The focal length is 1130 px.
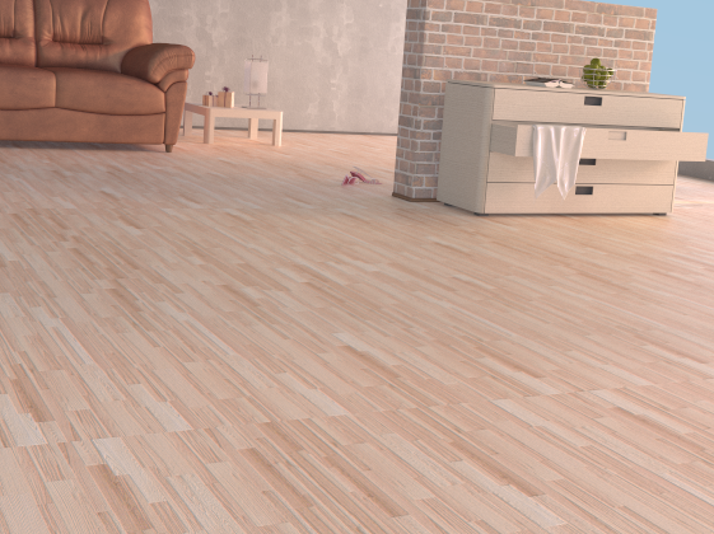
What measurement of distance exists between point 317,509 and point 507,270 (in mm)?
2218

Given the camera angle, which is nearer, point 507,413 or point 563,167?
point 507,413

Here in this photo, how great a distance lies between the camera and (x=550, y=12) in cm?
564

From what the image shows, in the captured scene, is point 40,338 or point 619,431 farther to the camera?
point 40,338

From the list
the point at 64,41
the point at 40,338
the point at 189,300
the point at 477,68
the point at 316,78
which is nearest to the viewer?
the point at 40,338

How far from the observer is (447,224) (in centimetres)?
489

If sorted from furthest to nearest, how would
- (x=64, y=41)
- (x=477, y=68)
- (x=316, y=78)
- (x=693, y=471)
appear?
(x=316, y=78) → (x=64, y=41) → (x=477, y=68) → (x=693, y=471)

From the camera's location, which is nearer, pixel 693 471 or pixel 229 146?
pixel 693 471

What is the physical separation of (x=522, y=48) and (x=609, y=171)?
77cm

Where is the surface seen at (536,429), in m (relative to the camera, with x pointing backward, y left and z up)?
(-2.30, -0.37, -0.33)

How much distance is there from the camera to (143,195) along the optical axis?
513 cm

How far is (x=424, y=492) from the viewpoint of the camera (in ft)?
6.37

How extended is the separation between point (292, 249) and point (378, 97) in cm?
549

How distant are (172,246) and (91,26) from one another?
3.74 metres

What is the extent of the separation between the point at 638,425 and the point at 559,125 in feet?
10.7

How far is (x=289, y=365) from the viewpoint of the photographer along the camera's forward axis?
2640 millimetres

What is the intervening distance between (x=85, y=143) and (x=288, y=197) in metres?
2.29

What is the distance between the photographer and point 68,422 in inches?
85.9

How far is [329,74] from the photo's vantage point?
30.0 ft

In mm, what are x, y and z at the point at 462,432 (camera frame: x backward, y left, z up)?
(-2251, -211, -330)

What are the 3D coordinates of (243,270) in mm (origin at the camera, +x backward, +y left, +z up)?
(-3662, 362, -9)

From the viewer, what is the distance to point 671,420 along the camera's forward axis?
2.41 metres

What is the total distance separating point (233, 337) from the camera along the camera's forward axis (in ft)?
9.35
